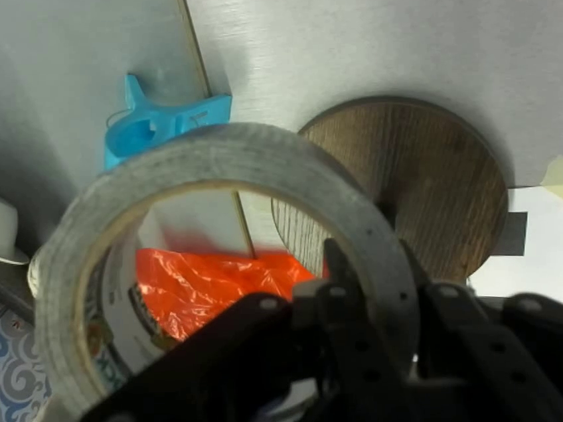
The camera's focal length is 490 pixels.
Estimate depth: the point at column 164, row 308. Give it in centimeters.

43.4 centimeters

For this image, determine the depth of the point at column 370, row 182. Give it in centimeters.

35.0 centimeters

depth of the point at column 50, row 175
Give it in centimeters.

42.5 centimeters

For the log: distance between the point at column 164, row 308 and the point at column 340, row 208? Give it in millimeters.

345 millimeters

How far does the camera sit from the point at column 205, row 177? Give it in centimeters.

12.1 centimeters

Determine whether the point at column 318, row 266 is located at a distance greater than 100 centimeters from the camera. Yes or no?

no

